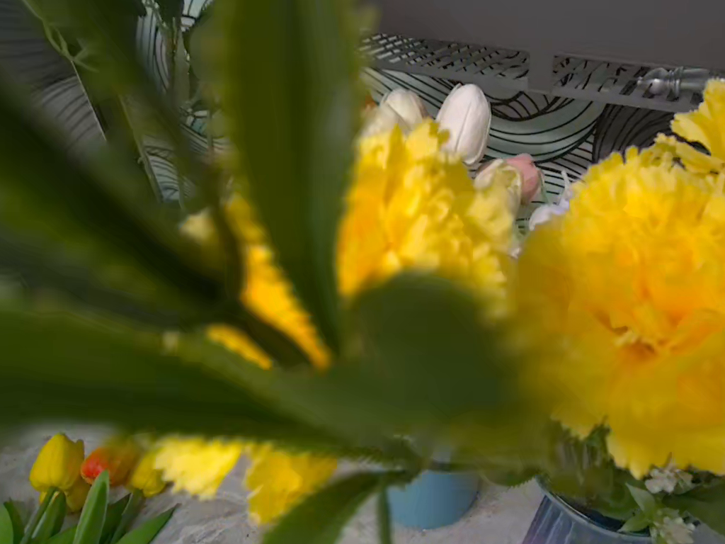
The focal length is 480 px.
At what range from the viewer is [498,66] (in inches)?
12.31

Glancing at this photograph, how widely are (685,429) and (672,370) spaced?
0.010 metres

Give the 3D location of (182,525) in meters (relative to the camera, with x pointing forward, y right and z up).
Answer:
(0.467, -0.156, -0.216)

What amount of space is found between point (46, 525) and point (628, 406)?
515mm

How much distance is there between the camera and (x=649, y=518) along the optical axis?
0.504 feet

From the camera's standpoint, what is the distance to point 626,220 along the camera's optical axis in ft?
0.310

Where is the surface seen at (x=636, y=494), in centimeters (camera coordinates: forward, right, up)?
(15.4, 10.2, -7.8)

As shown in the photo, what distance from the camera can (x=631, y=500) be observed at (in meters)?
0.159

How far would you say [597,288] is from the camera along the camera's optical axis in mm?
91

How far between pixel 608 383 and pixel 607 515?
133 mm

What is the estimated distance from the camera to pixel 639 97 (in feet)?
0.893

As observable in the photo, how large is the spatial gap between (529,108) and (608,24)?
0.211 meters

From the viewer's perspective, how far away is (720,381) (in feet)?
0.236

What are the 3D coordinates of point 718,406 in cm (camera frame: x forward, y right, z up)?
(7.2, 6.4, -2.2)

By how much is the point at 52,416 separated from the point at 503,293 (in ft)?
0.158

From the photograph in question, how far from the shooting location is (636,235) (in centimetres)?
9.1

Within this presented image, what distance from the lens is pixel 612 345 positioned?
0.085 metres

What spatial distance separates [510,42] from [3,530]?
0.512 m
